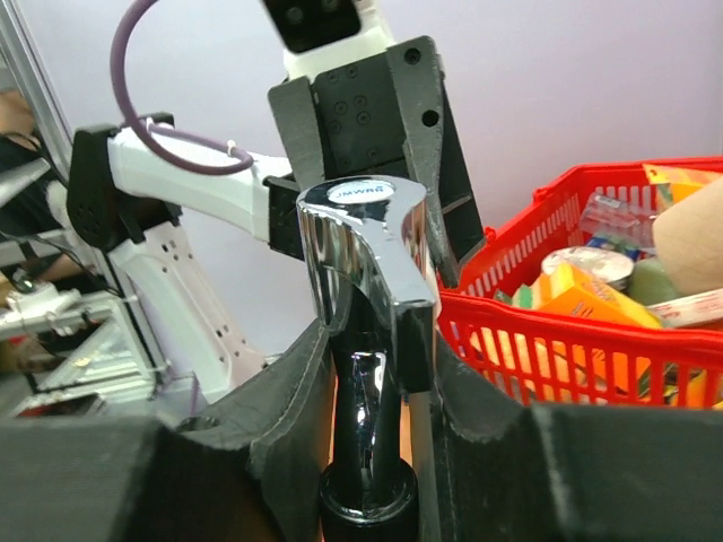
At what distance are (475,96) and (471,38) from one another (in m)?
0.080

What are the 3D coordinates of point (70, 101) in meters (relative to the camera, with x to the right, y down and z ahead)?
(-0.439, -0.257, 0.733)

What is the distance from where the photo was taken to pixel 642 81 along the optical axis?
28.21 inches

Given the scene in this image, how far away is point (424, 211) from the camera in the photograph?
4.05 inches

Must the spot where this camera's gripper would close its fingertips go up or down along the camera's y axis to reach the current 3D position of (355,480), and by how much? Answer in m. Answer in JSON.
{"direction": "down", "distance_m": 0.024}

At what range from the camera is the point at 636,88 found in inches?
28.34

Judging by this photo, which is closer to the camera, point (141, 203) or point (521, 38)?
point (141, 203)

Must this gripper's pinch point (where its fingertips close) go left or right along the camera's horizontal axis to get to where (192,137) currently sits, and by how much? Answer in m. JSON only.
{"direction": "left", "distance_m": 0.146}

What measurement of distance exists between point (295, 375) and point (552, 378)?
0.358 m

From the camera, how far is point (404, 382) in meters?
0.091

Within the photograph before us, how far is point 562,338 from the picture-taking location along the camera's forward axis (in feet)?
1.194

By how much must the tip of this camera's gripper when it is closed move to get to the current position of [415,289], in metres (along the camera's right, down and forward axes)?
(0.012, -0.014, -0.068)

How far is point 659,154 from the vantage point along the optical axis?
2.482 feet

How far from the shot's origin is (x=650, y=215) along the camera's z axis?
633 millimetres

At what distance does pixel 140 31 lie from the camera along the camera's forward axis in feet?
2.283

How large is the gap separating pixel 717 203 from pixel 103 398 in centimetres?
94.7

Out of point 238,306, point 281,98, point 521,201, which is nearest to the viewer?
point 281,98

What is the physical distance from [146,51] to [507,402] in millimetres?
788

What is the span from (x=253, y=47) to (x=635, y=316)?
0.611 metres

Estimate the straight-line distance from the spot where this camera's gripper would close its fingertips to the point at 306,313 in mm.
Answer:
720

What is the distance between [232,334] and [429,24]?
1.660ft

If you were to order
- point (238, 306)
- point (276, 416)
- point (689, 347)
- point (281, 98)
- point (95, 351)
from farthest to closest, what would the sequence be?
1. point (95, 351)
2. point (238, 306)
3. point (689, 347)
4. point (281, 98)
5. point (276, 416)

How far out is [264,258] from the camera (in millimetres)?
817

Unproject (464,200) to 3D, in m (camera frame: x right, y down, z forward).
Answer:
(0.050, -0.034, 0.233)

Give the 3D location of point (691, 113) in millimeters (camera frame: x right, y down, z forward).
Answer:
(516, -246, 735)

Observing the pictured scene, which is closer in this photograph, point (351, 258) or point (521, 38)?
point (351, 258)

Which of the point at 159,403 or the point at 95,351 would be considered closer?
the point at 159,403
